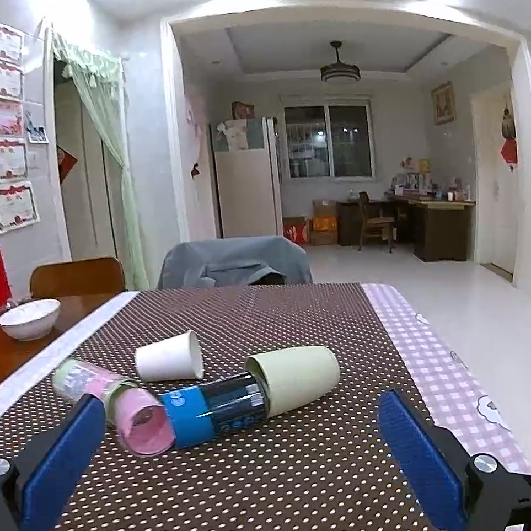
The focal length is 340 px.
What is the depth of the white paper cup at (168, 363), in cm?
49.4
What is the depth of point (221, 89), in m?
4.208
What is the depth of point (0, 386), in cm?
47.5
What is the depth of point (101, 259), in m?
1.107
